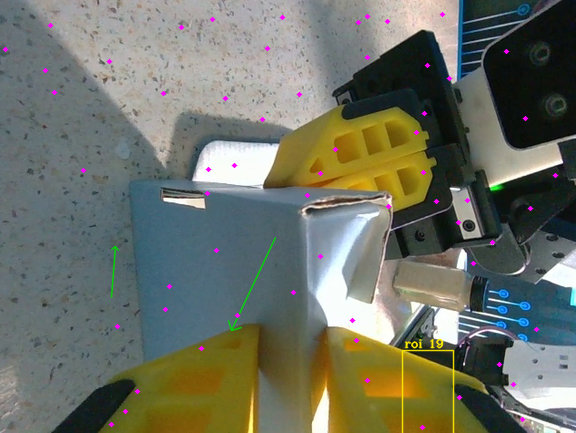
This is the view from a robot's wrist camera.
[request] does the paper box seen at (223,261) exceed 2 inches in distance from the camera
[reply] Yes
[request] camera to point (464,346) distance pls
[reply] 19 inches
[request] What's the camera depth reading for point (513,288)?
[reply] 28 inches
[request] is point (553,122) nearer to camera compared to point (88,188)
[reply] Yes
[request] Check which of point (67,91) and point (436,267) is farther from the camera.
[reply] Point (436,267)
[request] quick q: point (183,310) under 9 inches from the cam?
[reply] Yes
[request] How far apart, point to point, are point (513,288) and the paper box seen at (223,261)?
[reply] 31 inches
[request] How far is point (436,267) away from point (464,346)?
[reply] 5 inches
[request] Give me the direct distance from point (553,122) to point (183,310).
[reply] 6 inches
